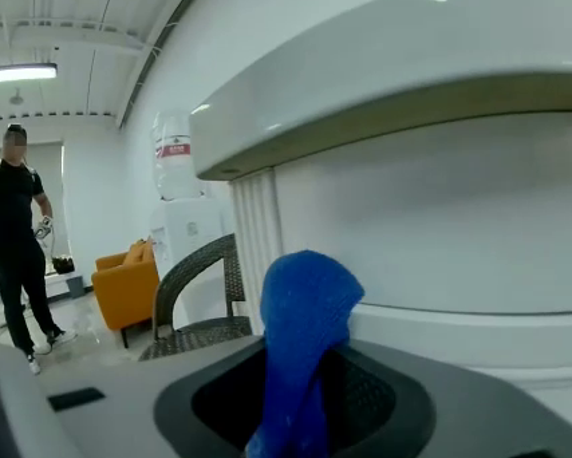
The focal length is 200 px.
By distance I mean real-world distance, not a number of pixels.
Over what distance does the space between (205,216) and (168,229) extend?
198mm

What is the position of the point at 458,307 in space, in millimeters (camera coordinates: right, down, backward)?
(84, 38, -75)

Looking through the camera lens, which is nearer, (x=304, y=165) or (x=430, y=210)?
(x=430, y=210)

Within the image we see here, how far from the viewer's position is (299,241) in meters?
0.129

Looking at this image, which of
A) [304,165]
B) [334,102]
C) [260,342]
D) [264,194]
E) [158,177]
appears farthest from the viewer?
[158,177]

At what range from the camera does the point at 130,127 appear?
8.643 ft

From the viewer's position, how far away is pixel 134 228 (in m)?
2.958

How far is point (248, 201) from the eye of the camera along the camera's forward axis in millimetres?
151

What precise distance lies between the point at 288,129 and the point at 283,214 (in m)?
0.061

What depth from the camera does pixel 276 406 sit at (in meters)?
0.077

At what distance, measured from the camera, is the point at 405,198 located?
87 millimetres

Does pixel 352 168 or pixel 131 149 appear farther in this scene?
pixel 131 149

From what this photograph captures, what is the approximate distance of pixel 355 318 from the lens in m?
0.112

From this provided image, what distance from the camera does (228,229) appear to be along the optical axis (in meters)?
1.049

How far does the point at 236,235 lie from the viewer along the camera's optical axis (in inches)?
6.61

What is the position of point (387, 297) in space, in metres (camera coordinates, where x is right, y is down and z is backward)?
(0.055, 0.037, -0.098)

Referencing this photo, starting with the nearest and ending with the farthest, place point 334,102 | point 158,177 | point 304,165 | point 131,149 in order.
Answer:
point 334,102, point 304,165, point 158,177, point 131,149

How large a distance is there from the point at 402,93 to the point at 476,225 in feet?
0.211

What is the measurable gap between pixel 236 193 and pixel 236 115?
6.8 cm

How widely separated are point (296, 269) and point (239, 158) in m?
0.071

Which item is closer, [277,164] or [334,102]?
[334,102]

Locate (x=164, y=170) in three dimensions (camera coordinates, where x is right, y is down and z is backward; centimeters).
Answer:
(-60.0, -28.8, -90.7)

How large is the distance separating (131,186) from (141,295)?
236.2cm
